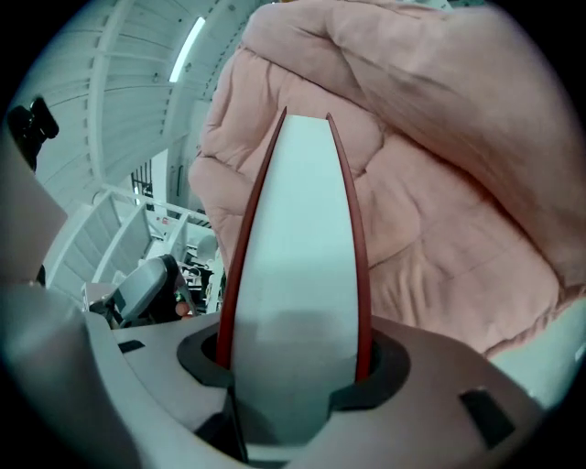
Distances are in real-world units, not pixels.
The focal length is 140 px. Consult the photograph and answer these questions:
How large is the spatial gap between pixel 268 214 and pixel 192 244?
1750 mm

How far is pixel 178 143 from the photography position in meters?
2.717

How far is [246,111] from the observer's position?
0.300 meters

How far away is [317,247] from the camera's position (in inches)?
2.76

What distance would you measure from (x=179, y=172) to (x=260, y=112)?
16.640 ft

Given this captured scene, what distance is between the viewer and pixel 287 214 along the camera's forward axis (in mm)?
77

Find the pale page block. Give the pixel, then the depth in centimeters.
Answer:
(298, 274), 6.5 centimeters

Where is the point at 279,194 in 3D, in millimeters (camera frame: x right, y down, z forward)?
(-8, -26, 82)

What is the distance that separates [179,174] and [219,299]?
4804 millimetres

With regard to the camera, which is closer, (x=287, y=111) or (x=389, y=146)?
(x=389, y=146)

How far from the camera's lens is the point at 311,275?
0.212ft

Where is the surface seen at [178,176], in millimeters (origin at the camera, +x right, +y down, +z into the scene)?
(-3735, -1977, 3533)

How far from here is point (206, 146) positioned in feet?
1.289

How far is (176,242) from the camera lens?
91.4 cm

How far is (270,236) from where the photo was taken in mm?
71

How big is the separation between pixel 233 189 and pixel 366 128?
415 millimetres

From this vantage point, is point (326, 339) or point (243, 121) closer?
point (326, 339)

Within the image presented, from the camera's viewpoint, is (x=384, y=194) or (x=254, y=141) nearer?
(x=384, y=194)
